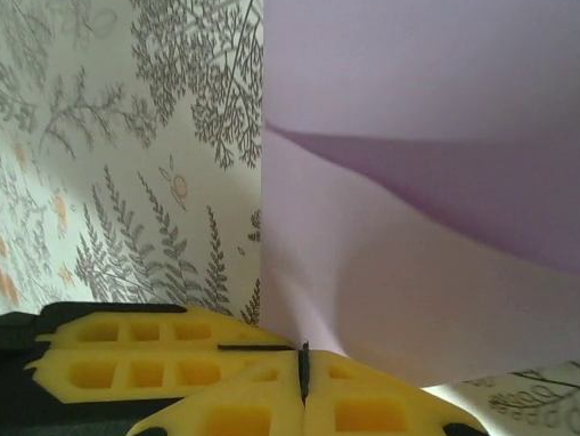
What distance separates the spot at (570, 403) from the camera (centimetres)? It's roughly 7.7 centimetres from the lens.
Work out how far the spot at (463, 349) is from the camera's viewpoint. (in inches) Somewhere near 3.5 inches.
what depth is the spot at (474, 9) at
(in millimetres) Close to 71 millimetres.
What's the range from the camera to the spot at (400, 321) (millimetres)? That's 98 millimetres.
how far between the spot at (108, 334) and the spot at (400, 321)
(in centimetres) Somewhere around 7.6 centimetres.
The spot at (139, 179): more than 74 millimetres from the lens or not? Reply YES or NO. YES.
